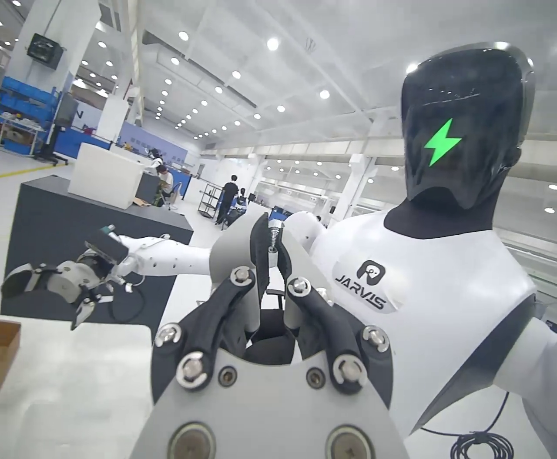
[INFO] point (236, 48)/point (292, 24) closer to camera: point (292, 24)
